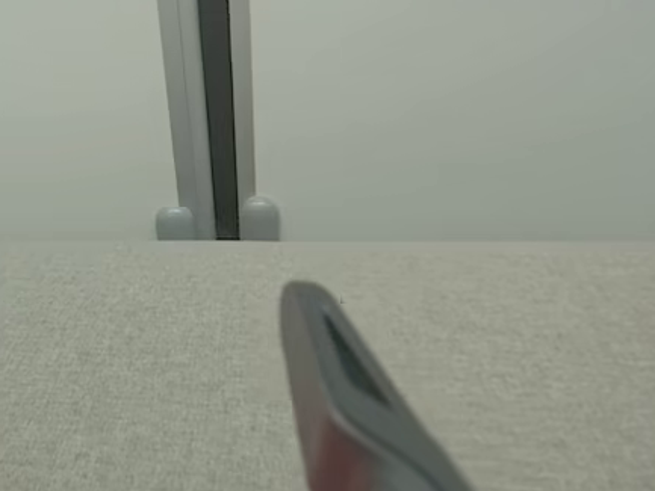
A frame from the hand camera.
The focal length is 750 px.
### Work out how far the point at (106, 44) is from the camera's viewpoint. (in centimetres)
About 66.5 centimetres.

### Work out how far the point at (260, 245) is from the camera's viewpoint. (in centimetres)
About 40.7 centimetres.

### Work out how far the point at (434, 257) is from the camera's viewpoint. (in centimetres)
About 39.4 centimetres.

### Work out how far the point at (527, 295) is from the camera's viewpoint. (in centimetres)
About 35.3 centimetres.

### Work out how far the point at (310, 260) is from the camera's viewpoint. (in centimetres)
About 39.1 centimetres.

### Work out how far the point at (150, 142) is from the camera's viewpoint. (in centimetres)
About 70.5 centimetres.

